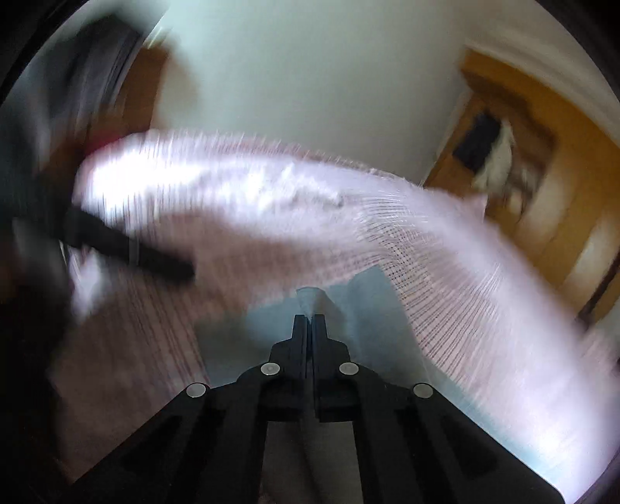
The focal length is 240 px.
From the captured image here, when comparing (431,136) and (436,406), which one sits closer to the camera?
(436,406)

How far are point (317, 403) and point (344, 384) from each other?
0.01 meters

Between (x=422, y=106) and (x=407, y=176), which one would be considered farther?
(x=407, y=176)

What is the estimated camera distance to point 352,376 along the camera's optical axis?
7.1 centimetres

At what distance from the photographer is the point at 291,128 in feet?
4.89

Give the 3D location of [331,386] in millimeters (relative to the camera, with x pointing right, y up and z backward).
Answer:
(7, -42, -71)

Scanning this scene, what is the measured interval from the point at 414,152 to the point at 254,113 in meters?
1.97

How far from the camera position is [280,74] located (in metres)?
1.14

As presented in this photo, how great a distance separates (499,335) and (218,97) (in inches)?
60.62

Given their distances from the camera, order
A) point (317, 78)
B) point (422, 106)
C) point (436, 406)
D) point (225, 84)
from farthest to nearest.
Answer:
point (422, 106) → point (317, 78) → point (225, 84) → point (436, 406)

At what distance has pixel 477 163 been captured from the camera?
2.17 meters

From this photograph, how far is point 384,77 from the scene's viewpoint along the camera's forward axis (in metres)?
1.47

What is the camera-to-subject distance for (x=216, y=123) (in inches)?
46.67

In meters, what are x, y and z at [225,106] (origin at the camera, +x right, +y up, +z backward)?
(-0.502, 0.907, -1.137)

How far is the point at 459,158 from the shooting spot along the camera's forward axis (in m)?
2.40

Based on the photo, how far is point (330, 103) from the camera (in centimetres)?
147.6

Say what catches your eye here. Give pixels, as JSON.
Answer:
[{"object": "pants", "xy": [310, 299]}]

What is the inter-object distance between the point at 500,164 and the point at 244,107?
8.815ft
